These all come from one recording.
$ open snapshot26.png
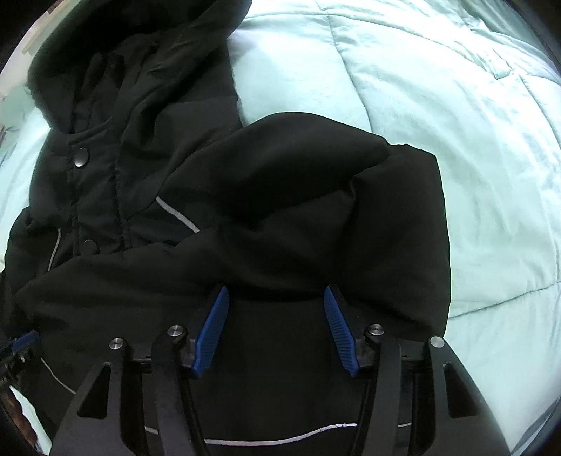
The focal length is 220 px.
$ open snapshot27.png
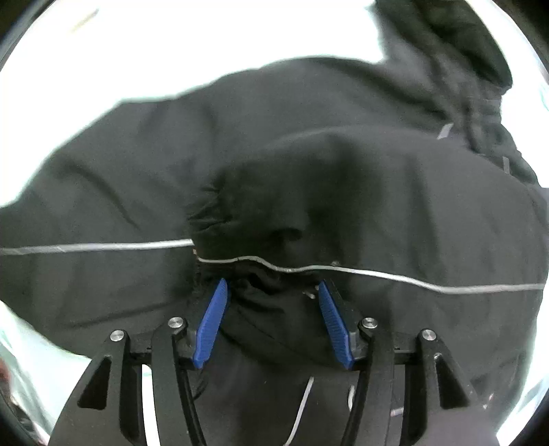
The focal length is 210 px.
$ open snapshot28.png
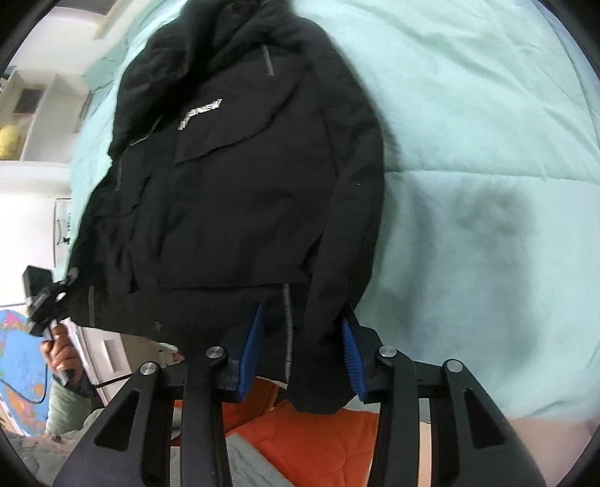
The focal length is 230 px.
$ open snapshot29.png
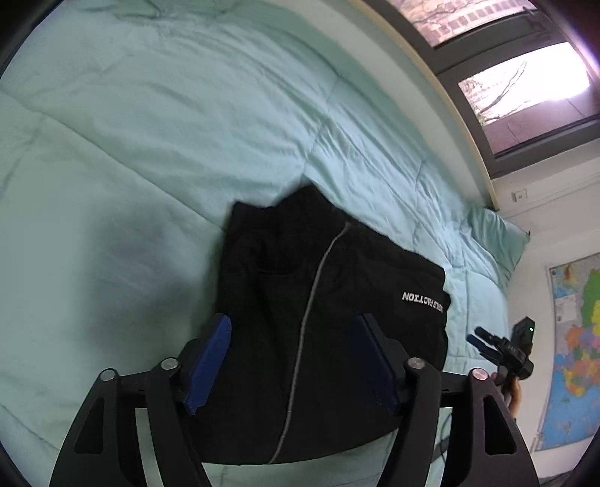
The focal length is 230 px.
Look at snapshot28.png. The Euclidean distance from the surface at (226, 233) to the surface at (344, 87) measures 15 centimetres.
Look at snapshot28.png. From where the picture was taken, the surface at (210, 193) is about 20 centimetres away.
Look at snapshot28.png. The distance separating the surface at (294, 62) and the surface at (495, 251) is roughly 23 centimetres.
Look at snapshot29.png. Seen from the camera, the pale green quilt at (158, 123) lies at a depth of 21 centimetres.
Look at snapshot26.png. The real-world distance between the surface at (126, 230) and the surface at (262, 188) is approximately 14 centimetres.
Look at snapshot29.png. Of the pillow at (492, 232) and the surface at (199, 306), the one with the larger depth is the pillow at (492, 232).
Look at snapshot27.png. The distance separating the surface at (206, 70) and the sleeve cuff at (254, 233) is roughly 19 centimetres.
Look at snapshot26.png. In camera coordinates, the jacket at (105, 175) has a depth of 16 centimetres.
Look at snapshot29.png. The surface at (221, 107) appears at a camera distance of 27 centimetres.
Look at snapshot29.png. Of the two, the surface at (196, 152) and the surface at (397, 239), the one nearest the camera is the surface at (196, 152).
